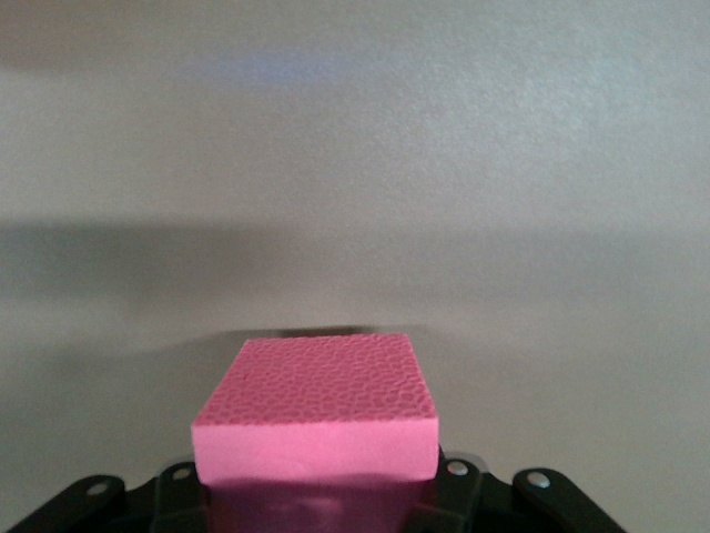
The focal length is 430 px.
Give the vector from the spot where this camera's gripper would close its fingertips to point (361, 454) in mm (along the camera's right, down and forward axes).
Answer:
(12, -15, -61)

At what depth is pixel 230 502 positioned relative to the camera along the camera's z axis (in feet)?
0.35

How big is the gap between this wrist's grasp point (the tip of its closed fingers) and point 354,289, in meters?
0.05

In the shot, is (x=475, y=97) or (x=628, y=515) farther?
(x=628, y=515)

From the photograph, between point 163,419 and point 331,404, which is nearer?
point 331,404

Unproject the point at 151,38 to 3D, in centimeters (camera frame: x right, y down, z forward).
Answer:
(-7.5, -8.4, 15.5)

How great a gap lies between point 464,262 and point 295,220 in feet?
0.24

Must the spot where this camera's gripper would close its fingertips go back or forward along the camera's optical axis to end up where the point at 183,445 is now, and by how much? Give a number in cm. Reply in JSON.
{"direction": "forward", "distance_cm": 2.5}

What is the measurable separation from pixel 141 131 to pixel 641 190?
20.6cm

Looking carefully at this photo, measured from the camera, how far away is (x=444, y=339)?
189 mm

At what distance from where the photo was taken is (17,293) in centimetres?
17.0

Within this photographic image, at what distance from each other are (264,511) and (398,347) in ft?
0.21

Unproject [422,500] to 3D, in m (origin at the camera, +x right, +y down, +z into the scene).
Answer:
(0.015, 0.055, 0.102)

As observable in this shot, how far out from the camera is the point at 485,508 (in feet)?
0.34

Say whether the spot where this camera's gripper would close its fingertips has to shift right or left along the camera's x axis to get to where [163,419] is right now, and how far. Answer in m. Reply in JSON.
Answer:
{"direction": "left", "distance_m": 0.074}

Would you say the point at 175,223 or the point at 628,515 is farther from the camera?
the point at 628,515

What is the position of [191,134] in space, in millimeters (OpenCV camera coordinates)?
(-63, -51, 163)

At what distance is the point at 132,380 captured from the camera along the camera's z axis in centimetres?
18.1

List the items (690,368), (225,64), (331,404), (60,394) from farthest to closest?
(690,368) > (60,394) > (225,64) > (331,404)

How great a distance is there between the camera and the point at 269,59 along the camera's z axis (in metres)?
0.16

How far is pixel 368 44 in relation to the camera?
16.2 centimetres

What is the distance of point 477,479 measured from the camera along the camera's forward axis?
0.11 metres

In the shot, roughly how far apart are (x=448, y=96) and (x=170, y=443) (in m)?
0.19

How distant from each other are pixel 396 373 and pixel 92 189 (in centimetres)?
13.4

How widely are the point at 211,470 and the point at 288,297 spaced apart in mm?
84

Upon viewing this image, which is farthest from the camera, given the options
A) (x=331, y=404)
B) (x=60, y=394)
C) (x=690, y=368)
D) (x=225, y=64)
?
(x=690, y=368)

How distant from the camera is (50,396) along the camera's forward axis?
7.08 inches
